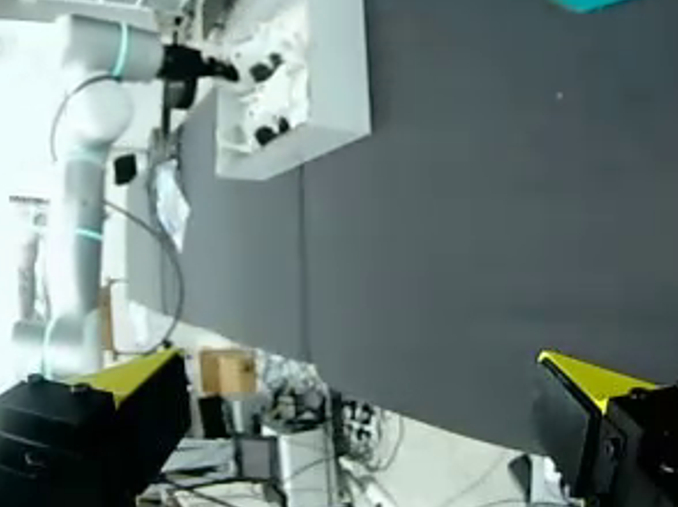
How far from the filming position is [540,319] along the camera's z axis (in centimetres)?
44.0

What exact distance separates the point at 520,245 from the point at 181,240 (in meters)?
1.328

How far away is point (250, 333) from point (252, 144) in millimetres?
415

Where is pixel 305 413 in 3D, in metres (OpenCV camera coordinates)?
(-0.164, 0.772, 2.258)

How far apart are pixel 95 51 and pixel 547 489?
4.614 feet

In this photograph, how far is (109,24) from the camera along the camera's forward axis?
674 millimetres

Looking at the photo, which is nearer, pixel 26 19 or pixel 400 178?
pixel 400 178

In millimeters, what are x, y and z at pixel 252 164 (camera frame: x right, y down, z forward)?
(-155, -156, 849)

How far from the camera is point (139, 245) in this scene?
2.355 meters

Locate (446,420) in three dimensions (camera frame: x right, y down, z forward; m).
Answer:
(0.125, 0.204, 0.555)

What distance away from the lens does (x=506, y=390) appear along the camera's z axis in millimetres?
477

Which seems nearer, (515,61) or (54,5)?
(515,61)

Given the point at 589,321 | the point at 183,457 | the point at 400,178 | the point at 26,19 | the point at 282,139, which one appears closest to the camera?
the point at 589,321

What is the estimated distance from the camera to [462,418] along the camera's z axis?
0.532 meters

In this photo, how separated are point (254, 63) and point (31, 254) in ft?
4.160

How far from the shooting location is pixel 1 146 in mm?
3996

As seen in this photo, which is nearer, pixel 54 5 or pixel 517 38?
pixel 517 38

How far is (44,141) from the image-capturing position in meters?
4.229

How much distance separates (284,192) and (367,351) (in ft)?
1.175

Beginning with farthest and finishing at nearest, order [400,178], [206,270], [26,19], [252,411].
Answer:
[26,19] > [252,411] > [206,270] > [400,178]

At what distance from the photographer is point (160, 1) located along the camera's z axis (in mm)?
4679

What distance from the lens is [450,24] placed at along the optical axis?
1.709 ft

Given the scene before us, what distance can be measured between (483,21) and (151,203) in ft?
5.069
